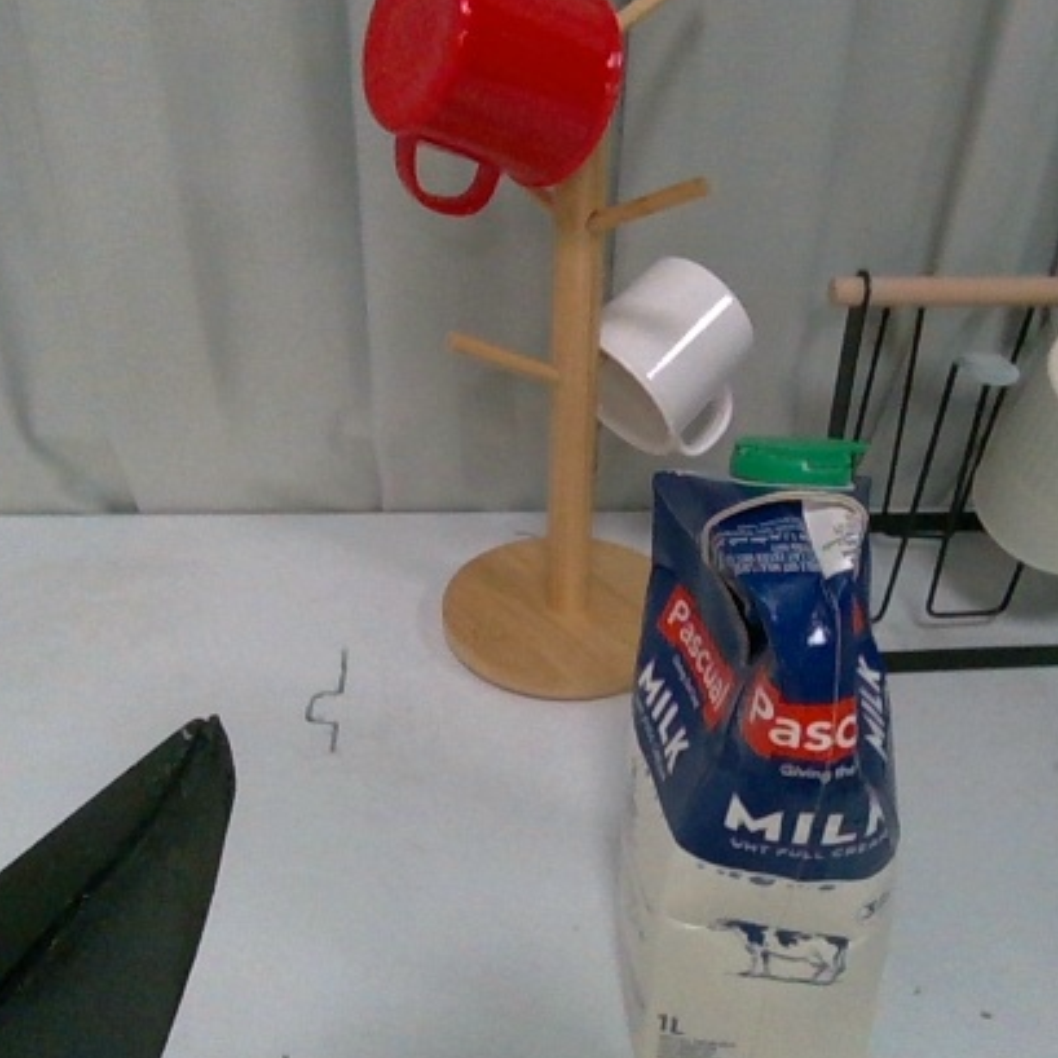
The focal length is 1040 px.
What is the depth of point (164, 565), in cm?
56.8
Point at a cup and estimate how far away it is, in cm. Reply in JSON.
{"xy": [492, 63], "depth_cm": 33.8}
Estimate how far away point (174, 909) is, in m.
0.087
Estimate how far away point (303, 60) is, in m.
0.456
